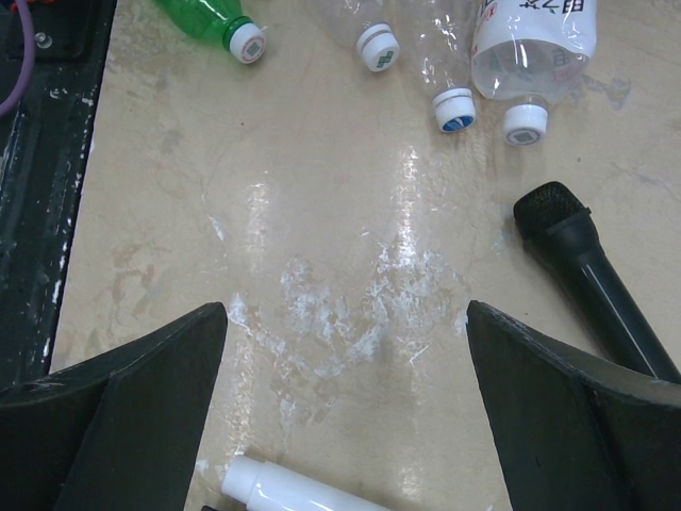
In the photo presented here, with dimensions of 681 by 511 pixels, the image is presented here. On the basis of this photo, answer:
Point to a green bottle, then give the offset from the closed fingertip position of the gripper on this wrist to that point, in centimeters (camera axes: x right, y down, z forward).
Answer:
[208, 19], offset (-11.5, -21.8, 19.3)

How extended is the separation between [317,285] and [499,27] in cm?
22.8

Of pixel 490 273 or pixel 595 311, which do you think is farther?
pixel 490 273

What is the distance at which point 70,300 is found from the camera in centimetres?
32.4

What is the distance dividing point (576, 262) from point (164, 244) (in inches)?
12.12

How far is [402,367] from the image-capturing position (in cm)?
30.8

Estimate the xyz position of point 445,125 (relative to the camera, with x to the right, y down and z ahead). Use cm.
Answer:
(7.6, -10.8, 33.0)

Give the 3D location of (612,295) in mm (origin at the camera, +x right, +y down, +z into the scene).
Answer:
(180, 23, 283)

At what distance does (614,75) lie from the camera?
361 millimetres

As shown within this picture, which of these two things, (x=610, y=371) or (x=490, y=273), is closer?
(x=610, y=371)

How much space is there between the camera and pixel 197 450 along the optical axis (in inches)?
4.84

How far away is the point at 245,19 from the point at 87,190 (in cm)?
19.1

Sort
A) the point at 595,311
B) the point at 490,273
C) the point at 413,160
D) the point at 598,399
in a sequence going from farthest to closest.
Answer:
the point at 413,160
the point at 490,273
the point at 595,311
the point at 598,399

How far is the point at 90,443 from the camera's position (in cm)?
7.2

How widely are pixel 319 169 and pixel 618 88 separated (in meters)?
0.268

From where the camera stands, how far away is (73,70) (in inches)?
14.50

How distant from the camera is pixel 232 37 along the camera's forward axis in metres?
0.334

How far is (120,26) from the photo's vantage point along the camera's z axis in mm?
383
